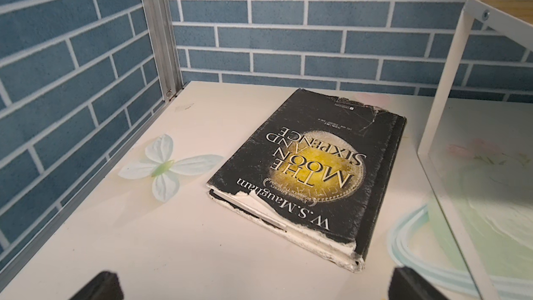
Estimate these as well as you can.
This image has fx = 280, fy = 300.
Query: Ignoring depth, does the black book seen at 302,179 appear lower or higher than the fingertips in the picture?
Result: Higher.
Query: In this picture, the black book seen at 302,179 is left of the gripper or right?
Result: Right.
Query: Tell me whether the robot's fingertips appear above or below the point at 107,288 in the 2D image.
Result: Above.
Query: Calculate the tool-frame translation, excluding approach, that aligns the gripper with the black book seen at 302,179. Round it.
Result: Right 2 inches / down 4 inches.
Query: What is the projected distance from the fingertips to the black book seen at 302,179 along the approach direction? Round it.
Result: ~6 inches.
